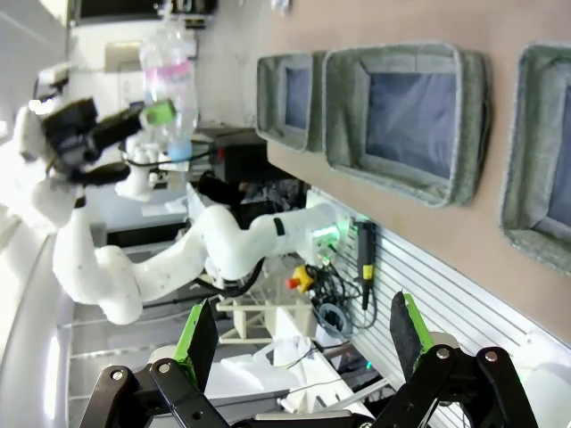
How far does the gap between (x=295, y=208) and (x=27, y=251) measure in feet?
9.186

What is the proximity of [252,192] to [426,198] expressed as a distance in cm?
264.7

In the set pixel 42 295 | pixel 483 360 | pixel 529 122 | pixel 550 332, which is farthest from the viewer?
pixel 42 295

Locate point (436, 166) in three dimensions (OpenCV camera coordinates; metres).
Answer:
(0.238, -0.085, 0.466)

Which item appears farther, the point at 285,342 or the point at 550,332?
the point at 285,342

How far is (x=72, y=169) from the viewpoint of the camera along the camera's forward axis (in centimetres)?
37.6

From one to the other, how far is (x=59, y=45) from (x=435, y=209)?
6168mm

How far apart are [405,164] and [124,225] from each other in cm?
535.7

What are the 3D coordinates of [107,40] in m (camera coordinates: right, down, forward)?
(-3.261, -3.365, 4.822)

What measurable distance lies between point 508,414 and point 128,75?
649.0 centimetres

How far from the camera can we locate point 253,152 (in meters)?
1.978

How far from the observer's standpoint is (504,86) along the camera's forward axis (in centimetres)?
33.3

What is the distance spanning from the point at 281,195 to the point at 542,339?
99.05 inches

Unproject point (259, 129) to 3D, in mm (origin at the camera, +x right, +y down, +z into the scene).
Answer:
(-67, -258, 899)

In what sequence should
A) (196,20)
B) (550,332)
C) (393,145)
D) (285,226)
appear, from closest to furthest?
(550,332), (393,145), (285,226), (196,20)

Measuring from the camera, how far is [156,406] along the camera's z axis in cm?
9.6

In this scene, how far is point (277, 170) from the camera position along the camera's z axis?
2095 millimetres

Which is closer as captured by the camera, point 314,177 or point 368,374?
point 314,177

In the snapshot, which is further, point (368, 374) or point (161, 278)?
point (368, 374)

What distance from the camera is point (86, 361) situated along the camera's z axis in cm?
276.6

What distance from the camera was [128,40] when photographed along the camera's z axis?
4986 millimetres

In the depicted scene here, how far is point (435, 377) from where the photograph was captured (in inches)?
3.26

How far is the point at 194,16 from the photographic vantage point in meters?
4.747
